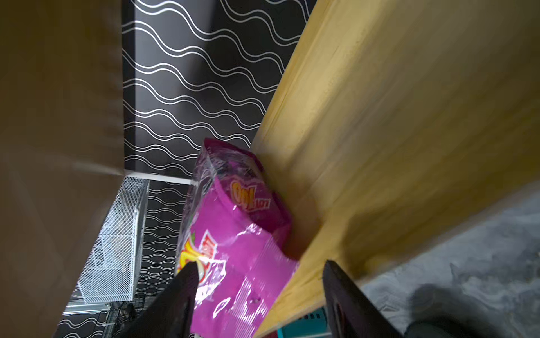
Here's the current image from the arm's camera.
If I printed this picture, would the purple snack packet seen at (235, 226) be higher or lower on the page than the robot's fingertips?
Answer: Higher
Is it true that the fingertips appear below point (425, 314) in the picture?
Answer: Nope
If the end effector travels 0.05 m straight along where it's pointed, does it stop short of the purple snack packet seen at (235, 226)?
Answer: Nope
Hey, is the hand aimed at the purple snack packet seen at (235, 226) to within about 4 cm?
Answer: Yep
